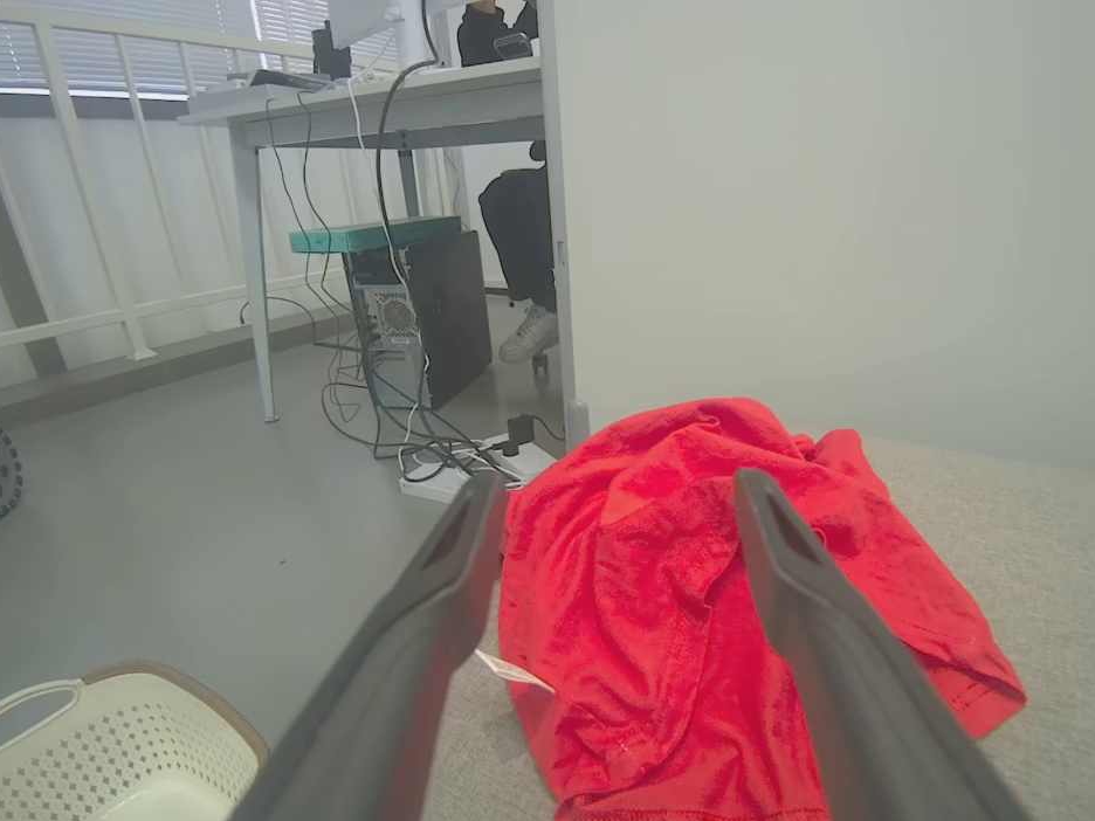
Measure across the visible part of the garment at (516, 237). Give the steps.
Actual size: about 33.3 cm
Endpoints: (512, 171), (521, 299)
Size in pixels = sqrt((521 - 512)^2 + (299 - 171)^2) = 128 px
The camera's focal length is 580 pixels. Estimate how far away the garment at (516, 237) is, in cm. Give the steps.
Depth = focal length * actual size / size in pixels = 580 * 33.3 / 128 = 150.9 cm
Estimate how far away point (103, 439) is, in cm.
148.4
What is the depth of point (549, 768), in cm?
23.5
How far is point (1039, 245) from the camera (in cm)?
63.5
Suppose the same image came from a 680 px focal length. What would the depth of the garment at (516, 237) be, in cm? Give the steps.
Depth = focal length * actual size / size in pixels = 680 * 33.3 / 128 = 176.9 cm
